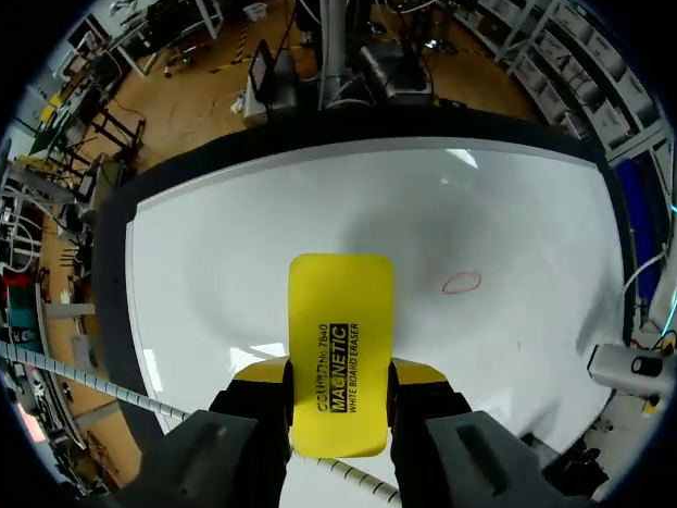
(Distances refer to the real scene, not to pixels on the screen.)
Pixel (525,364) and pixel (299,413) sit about 26.2 cm from each other.
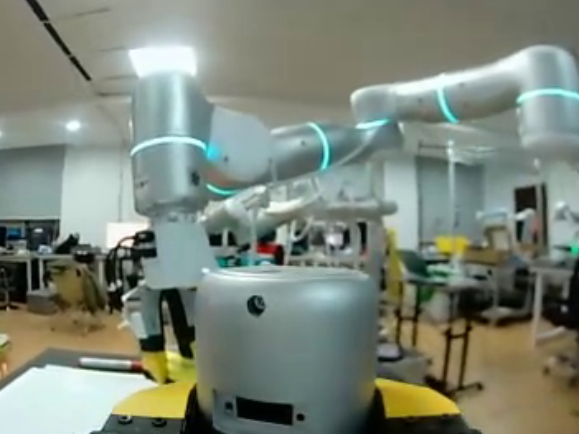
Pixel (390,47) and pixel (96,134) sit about 409.0 cm from each other.
